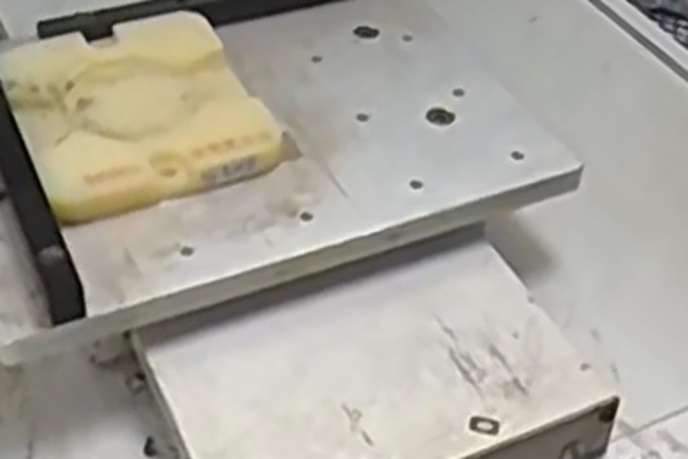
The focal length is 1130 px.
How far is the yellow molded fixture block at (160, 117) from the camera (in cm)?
39.1
